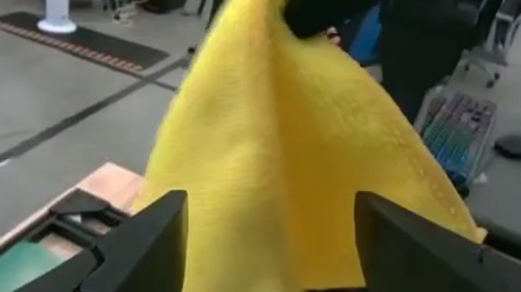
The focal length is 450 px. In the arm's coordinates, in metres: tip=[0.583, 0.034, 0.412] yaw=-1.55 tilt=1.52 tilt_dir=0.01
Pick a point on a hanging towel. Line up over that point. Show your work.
Hanging towel: at (268, 155)
Spot straight below the gripper: (272, 209)
Gap right in the picture: about -0.004 m
Gap up in the picture: about 0.005 m
Picture right, in the arm's axes = (cos(yaw), sin(yaw)) = (cos(-1.55), sin(-1.55)) = (0.021, -1.000)
Picture up, in the arm's axes = (-sin(yaw), cos(yaw)) = (1.000, 0.021)
Move = gap right * picture right + gap up * picture up = -0.004 * (0.021, -1.000) + 0.005 * (1.000, 0.021) = (0.005, 0.004) m
Goal = tip + move = (0.583, 0.034) + (0.005, 0.004) = (0.588, 0.038) m
Distance to move = sqrt(0.005^2 + 0.004^2) = 0.006 m
Lined up to begin with (within 0.02 m)? 0.006 < 0.02, so yes
